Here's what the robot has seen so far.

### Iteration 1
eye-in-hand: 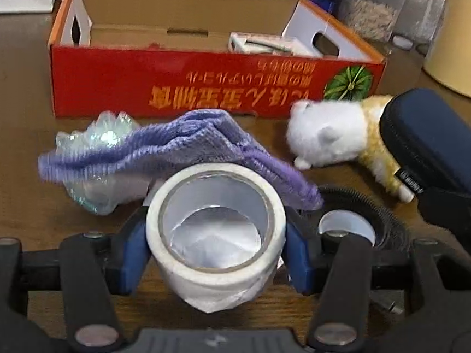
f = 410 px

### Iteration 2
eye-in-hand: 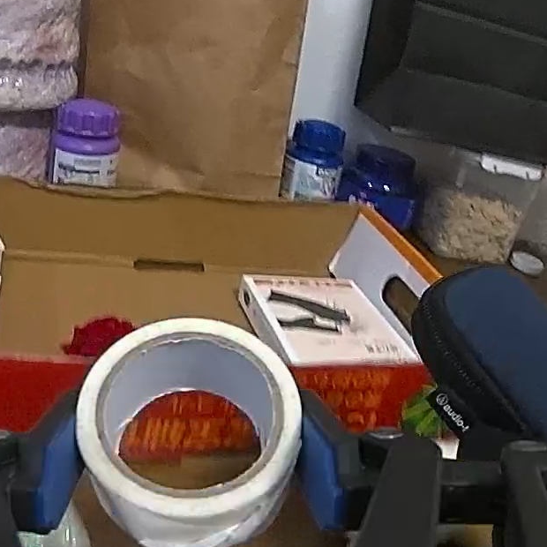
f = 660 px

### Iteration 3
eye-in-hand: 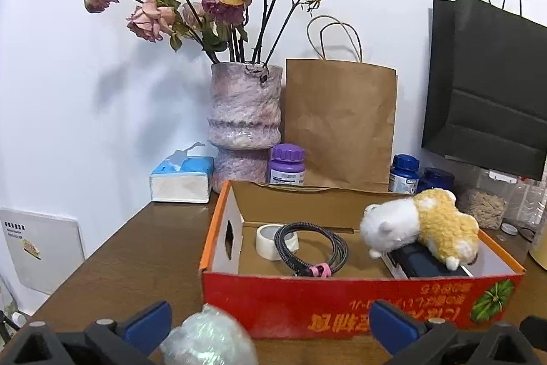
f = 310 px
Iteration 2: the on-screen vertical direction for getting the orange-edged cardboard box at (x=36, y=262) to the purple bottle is up
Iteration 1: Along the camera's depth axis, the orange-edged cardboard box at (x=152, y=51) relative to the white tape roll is farther.
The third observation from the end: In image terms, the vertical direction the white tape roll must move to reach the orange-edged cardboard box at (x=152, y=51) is up.
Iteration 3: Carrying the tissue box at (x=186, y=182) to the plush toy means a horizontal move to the right in the frame.
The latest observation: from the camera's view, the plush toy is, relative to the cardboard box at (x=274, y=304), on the right.
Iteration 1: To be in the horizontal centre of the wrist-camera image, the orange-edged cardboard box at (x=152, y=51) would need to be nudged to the right.
